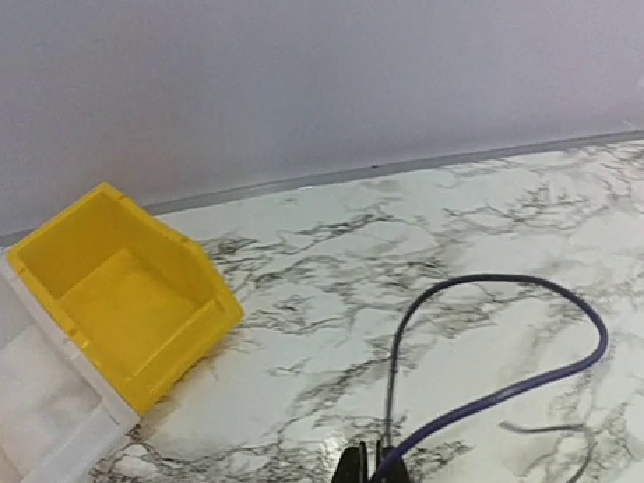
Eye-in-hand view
> So how far is the spot at pixel <151, 203> from the spot at pixel <390, 332>?
1: 678 millimetres
2: 1002 millimetres
3: 458 millimetres
4: 310 millimetres
4
> Looking at this photo, what's the depth of the spot at pixel <390, 332>?
1: 637 millimetres
2: 396 millimetres
2
> distance camera the spot at pixel <563, 2>
1: 294 millimetres
2: 697 millimetres
3: 1073 millimetres
4: 453 millimetres
4
> How far is the spot at pixel <151, 203> beyond the spot at pixel <266, 383> as seen from the camera?
1: 48 millimetres
2: 72 millimetres
3: 158 millimetres
4: 106 millimetres
3
> Guess how far the spot at pixel <60, 207> is from the lens.
1: 808 millimetres
2: 182 millimetres
3: 299 millimetres
4: 492 millimetres
4
> Compute the depth of the spot at pixel <482, 429> in camera coordinates.
1: 163 millimetres
2: 675 millimetres
3: 332 millimetres
3
